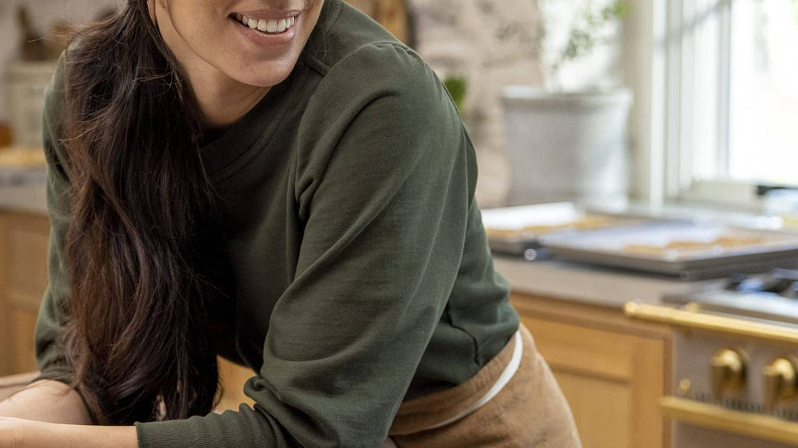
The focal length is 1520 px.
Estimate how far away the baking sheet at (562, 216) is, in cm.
311.1
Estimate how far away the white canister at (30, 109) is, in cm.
475.4
